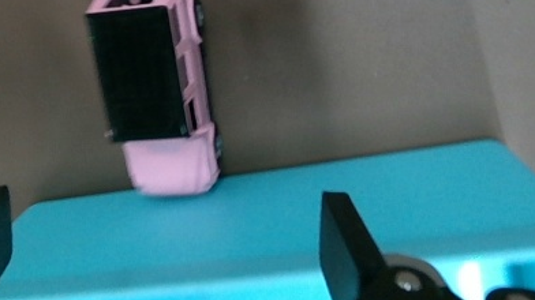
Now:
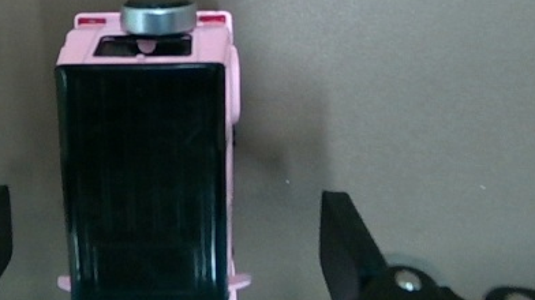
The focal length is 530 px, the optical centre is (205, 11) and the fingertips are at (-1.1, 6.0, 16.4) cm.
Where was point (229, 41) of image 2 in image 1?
out of view
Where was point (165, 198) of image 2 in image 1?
[147, 79]
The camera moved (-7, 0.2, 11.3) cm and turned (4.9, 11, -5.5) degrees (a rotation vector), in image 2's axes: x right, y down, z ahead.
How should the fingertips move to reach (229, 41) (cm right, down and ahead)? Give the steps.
Match in image 1: out of view, so can't triangulate
Depth by eye ≈ 15.6 cm
Right of the camera = (x - centre x) × depth / focal length = (229 - 205) × 15.6 / 530 = 0.7 cm
Down from the camera = (y - centre y) × depth / focal length = (41 - 11) × 15.6 / 530 = 0.9 cm
From the fingertips = (right, down, depth) - fingertips = (0.7, 0.9, 15.6) - (-1.1, 6.0, 16.4) = (1.8, -5.1, -0.8) cm
Between the fingers? no
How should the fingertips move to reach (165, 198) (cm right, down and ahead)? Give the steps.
Match in image 1: (147, 79)
Lens distortion: small
Without the rotation = (147, 79) rotated by (-4.9, -11, 5.5) degrees = (30, 118)
Shift in x = 30 - 165 = -135 px
Pixels from centre = 30 - 205 = -175 px
Depth = (focal length × move right - pixels from centre × move ahead) / shift = (530 × (-7) - (-175) × 11.3) / (-135) = (-3710 - (-1977.5)) / (-135) = -1732.5 / (-135) = 12.8 cm
Right of the camera = (x - centre x) × depth / focal length = (165 - 205) × 12.8 / 530 = -1.0 cm
Down from the camera = (y - centre y) × depth / focal length = (198 - 11) × 12.8 / 530 = 4.5 cm
From the fingertips = (right, down, depth) - fingertips = (-1.0, 4.5, 12.8) - (-1.1, 6.0, 16.4) = (0.1, -1.5, -3.6) cm
Between the fingers? no
